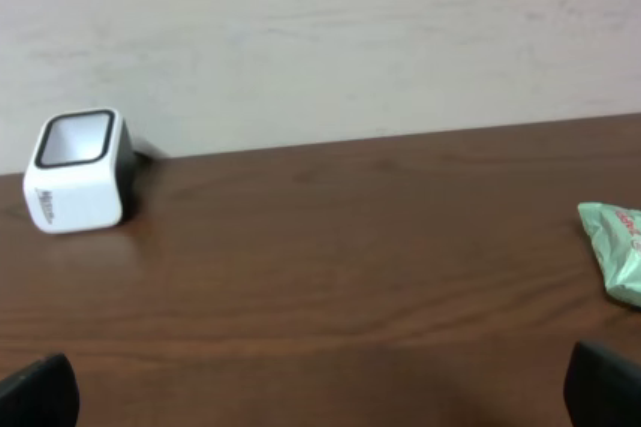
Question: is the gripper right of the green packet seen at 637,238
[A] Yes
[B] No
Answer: B

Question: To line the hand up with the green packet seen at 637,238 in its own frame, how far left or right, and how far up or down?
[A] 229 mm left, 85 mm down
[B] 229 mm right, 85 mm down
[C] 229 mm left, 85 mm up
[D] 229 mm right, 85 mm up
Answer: B

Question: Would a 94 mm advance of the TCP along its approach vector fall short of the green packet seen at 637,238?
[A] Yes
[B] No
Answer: A

